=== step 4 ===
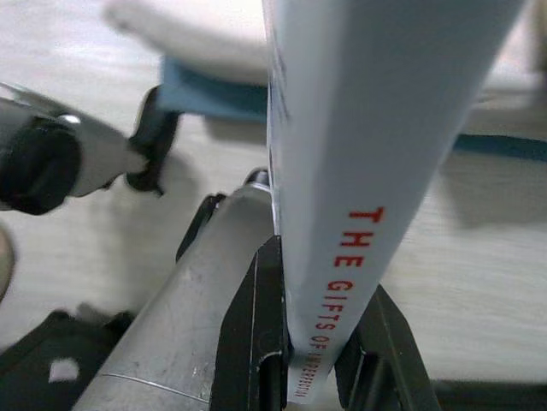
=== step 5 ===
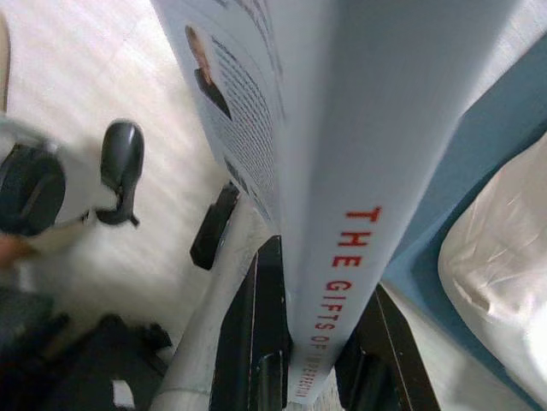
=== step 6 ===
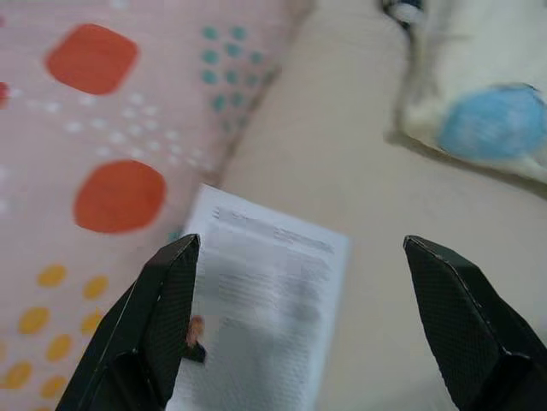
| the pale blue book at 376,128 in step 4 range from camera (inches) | 1.7 |
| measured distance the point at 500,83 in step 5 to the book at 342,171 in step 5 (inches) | 27.9 |
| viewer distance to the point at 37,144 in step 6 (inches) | 9.4 |
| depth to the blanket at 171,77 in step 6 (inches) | 11.1 |
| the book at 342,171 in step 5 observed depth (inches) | 1.7 |
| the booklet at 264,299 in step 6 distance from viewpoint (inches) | 11.4 |
